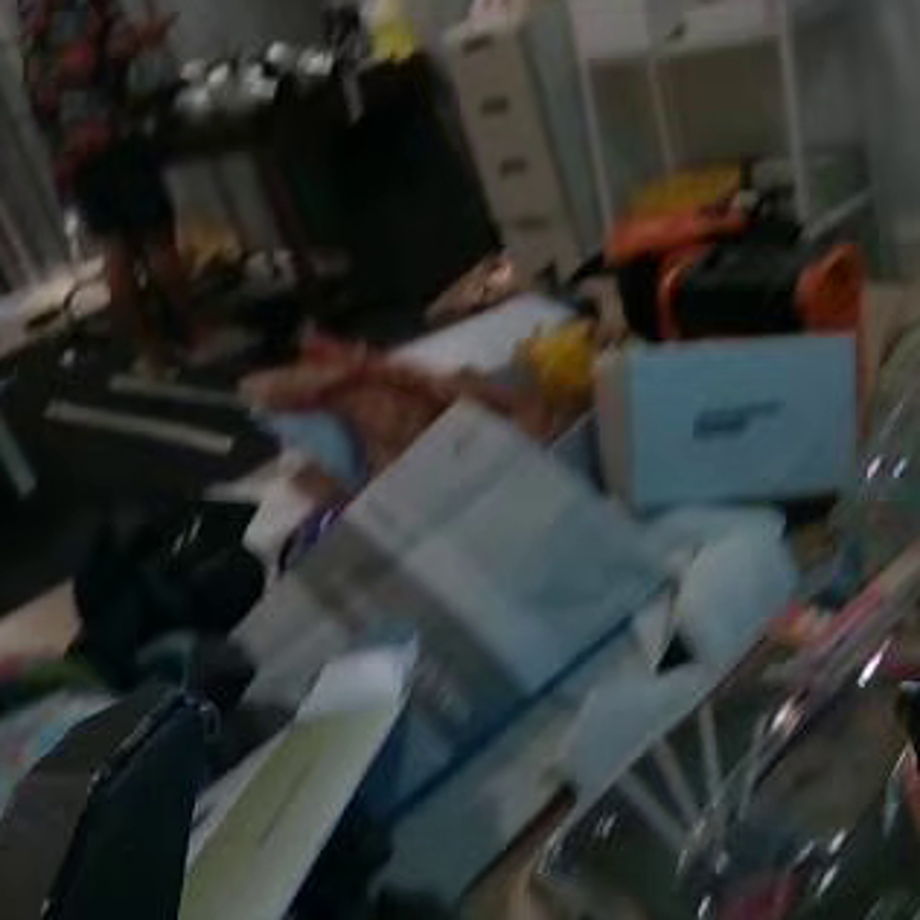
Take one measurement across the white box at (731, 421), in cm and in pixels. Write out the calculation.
Physical size ≈ 11.2 cm
Edges: (598, 432), (853, 412)
Size in pixels = √((853 − 598)² + (432 − 412)²) = 256 px
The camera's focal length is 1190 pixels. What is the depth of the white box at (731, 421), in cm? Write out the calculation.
Depth = focal length × physical size / size in pixels = 1190 × 11.2 / 256 = 52.1 cm
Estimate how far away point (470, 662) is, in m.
0.45
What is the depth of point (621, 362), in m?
0.52
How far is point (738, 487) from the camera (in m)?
0.51
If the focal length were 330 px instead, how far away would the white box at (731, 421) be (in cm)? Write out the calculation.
Depth = focal length × physical size / size in pixels = 330 × 11.2 / 256 = 14.4 cm
